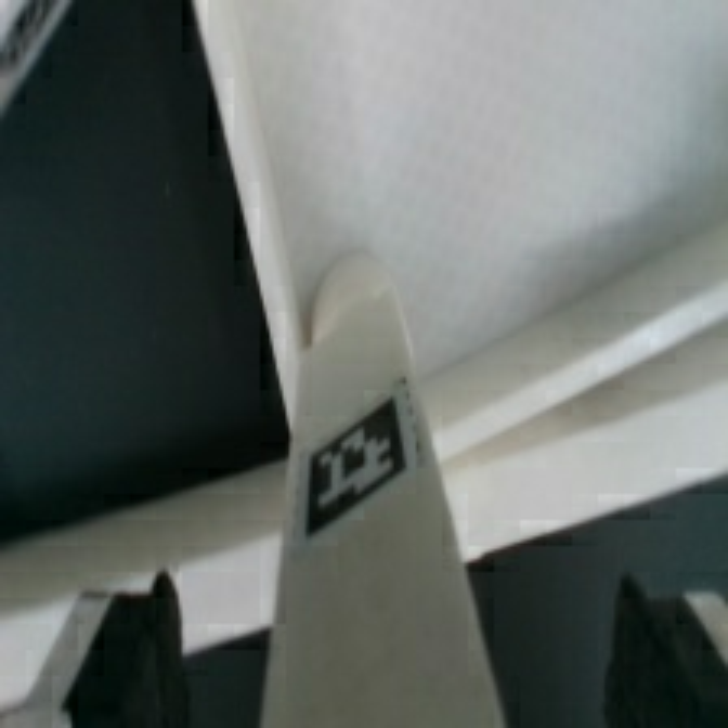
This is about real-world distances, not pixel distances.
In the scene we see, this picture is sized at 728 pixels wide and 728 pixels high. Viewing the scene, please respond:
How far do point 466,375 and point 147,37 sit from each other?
12.8cm

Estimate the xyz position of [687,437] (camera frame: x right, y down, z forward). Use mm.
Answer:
(114, 16, 185)

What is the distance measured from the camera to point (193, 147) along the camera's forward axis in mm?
176

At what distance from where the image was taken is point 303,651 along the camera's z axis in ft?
0.270

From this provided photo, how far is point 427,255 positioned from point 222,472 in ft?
0.304

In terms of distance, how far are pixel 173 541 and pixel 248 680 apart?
6.0 centimetres

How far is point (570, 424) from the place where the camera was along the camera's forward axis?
184mm

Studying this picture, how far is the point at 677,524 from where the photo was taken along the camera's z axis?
0.228 meters

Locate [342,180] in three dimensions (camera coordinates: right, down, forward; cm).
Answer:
(-0.9, -3.5, 18.1)

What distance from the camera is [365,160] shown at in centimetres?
18.1

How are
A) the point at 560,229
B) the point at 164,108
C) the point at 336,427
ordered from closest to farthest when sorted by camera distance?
the point at 336,427 → the point at 164,108 → the point at 560,229

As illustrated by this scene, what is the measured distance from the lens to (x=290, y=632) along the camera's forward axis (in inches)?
3.39

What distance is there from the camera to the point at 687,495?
8.87 inches

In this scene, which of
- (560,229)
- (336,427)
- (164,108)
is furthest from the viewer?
(560,229)

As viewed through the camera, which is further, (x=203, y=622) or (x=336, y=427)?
(x=203, y=622)

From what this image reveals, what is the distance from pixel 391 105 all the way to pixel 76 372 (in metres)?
0.126

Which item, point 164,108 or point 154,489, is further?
point 154,489

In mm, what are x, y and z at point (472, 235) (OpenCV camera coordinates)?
(38, -26, 190)

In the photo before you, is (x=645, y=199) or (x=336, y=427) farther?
(x=645, y=199)

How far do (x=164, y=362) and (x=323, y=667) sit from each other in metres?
0.133

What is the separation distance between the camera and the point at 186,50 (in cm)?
17.0

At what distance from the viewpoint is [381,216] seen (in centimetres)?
18.5

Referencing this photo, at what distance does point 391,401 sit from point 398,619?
4.0 cm
